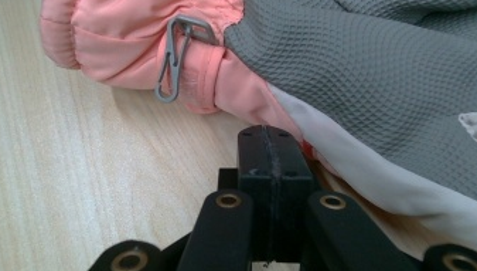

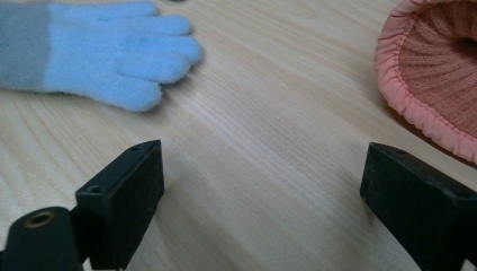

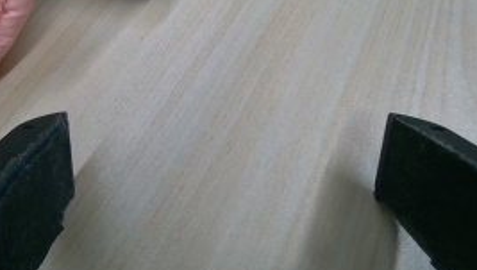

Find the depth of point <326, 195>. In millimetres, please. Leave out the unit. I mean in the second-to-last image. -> 100
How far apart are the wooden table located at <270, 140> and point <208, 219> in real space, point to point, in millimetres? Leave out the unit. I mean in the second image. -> 44
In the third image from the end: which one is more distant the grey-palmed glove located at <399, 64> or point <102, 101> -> point <102, 101>
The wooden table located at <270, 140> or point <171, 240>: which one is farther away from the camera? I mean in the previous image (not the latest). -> wooden table located at <270, 140>
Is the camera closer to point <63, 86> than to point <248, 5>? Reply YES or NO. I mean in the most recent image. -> YES
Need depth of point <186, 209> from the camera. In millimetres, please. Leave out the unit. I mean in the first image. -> 116
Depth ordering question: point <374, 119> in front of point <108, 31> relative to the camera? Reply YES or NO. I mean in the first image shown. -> YES
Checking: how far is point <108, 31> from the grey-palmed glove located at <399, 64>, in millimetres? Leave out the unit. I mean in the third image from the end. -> 99
